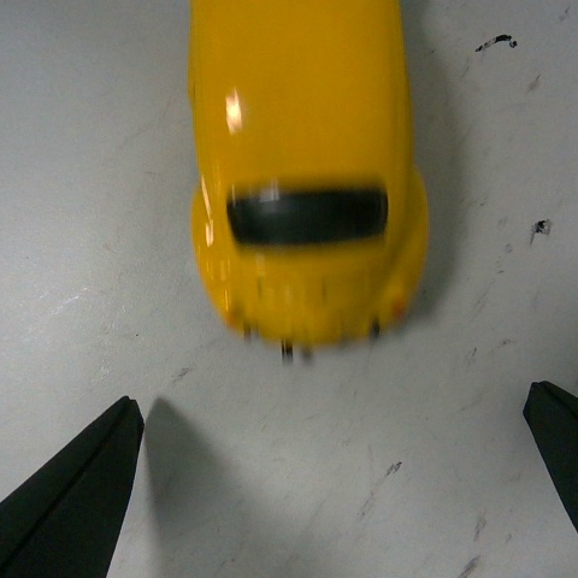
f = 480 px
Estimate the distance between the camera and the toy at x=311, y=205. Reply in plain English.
From the viewpoint of this photo, the toy at x=311, y=205 is 79 mm away.
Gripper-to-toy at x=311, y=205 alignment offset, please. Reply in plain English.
To line the gripper up with the toy at x=311, y=205, it should move 2 mm left and 43 mm up.
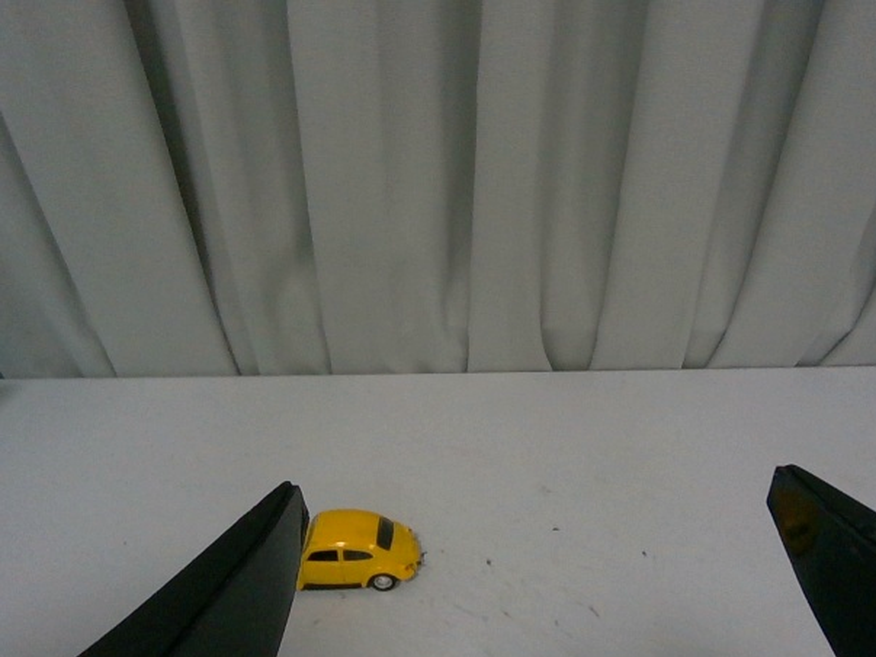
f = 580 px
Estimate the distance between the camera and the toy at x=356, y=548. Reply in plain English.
From the viewpoint of this photo, the toy at x=356, y=548 is 342 mm away.
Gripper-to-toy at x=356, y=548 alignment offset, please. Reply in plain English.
To line the gripper up with the toy at x=356, y=548, it should move 73 mm left and 200 mm down.
